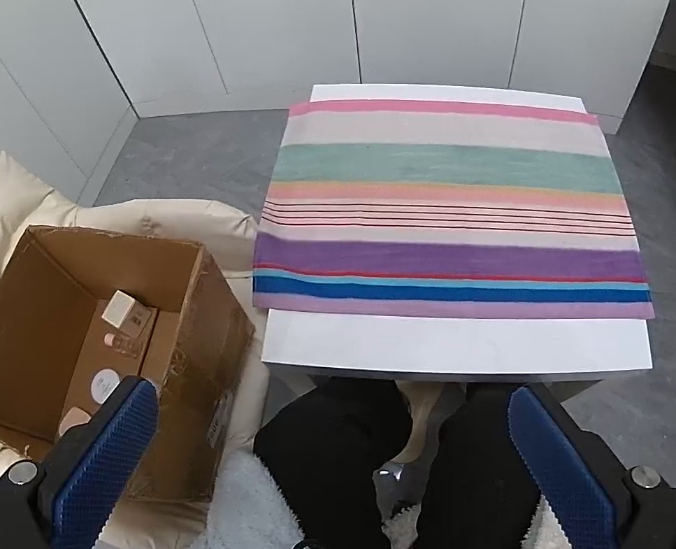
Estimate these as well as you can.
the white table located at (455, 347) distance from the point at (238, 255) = 12.9 inches
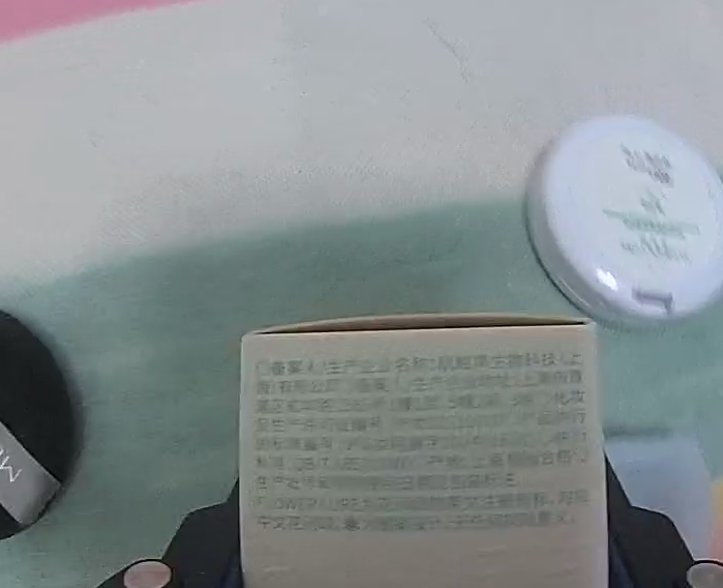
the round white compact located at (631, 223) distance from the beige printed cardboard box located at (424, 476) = 3.6 inches
